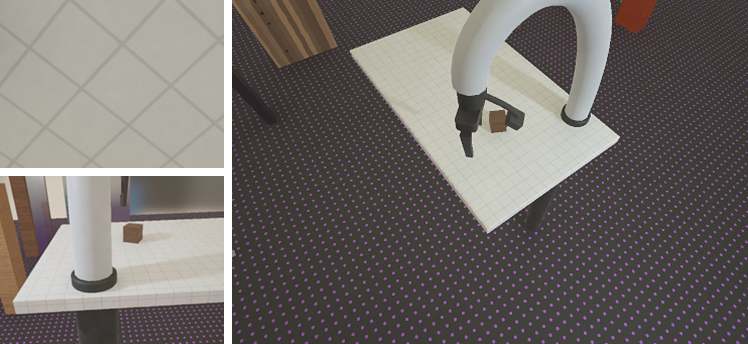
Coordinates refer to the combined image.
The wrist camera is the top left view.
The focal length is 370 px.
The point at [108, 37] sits 7.0in from the camera.
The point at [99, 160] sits 8.3in from the camera.
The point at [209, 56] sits 7.0in from the camera.
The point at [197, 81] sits 7.2in from the camera.
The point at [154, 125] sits 7.7in from the camera.
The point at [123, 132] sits 7.9in from the camera.
